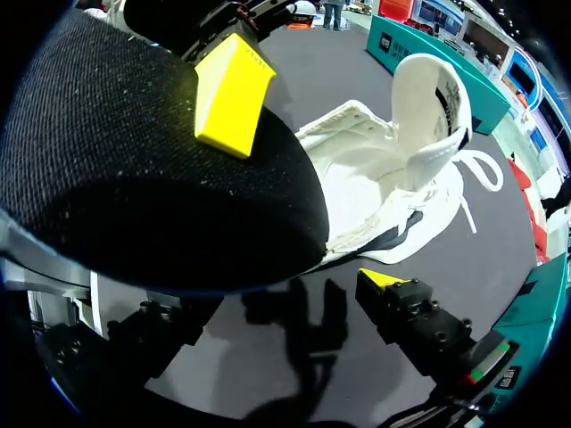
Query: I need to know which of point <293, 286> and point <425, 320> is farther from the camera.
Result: point <293, 286>
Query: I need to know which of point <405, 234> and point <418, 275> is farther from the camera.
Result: point <418, 275>
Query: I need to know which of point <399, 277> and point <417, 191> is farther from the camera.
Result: point <399, 277>
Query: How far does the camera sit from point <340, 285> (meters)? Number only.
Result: 0.167
